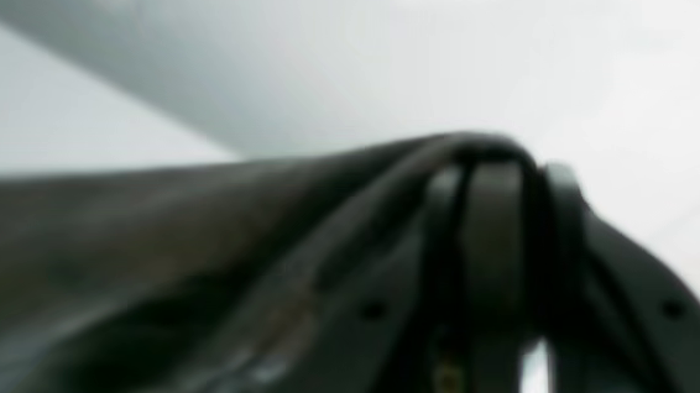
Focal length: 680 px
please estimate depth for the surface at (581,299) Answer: 8.6 centimeters
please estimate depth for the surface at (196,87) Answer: 66.4 centimeters
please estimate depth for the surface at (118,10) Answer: 62.2 centimeters
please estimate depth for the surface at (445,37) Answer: 56.8 centimeters
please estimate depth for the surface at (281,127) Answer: 68.0 centimeters
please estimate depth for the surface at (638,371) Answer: 7.0 centimeters
